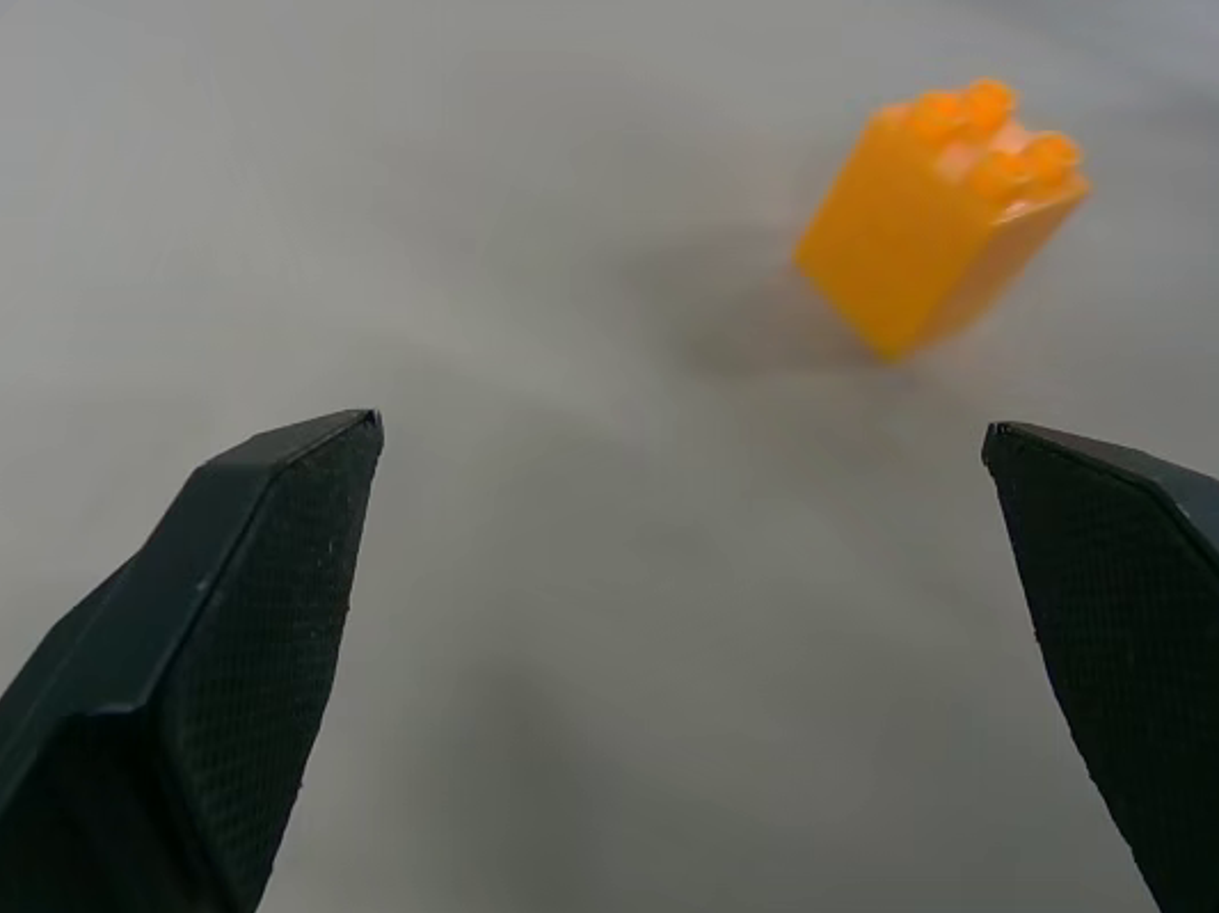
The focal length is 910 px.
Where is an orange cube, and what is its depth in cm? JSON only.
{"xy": [950, 193], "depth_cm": 14.9}
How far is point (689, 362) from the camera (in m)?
0.154
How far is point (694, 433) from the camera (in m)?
0.144
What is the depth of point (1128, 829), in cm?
7.2
